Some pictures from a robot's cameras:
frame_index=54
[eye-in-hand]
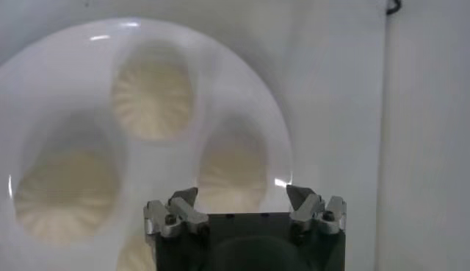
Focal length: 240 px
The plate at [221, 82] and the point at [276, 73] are 3.1 inches apart.
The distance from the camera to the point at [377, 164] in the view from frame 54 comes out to 14.6 inches.
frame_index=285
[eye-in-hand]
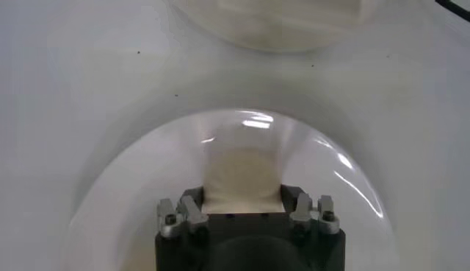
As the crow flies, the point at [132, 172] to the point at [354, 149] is 9.4 inches.
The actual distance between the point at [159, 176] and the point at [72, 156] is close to 3.6 inches.
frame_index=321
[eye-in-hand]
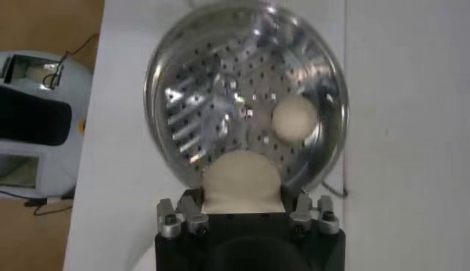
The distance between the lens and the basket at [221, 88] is 15.9 inches.
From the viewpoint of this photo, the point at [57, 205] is 43.2 inches away.
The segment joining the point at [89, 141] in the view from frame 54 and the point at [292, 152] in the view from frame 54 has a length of 9.3 inches.
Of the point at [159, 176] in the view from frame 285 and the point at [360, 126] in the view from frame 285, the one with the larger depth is the point at [360, 126] in the view from frame 285.
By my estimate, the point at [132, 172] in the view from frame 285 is 9.1 inches from the camera.
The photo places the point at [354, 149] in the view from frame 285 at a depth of 10.8 inches.
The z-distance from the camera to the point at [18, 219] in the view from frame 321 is 42.3 inches.
